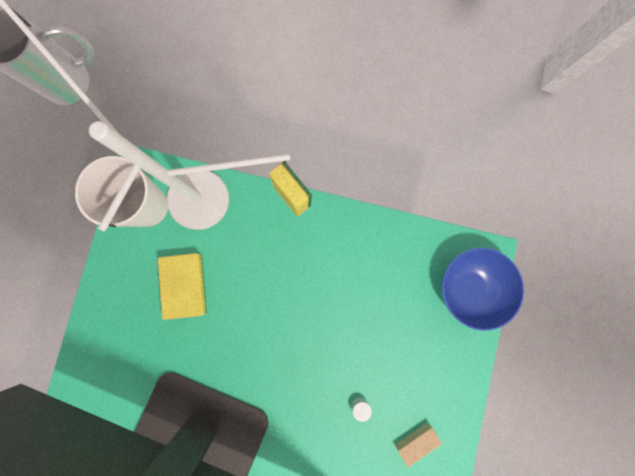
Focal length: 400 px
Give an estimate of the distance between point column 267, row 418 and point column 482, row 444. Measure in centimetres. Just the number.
105.0

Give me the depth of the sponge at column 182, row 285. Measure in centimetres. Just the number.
72.7

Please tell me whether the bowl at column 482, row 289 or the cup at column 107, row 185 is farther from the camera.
bowl

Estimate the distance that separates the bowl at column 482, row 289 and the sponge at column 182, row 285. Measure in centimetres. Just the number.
56.6

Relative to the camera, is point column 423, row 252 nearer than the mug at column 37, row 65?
Nope

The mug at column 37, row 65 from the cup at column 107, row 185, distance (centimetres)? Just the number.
16.0

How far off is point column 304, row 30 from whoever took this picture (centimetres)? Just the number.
154.3

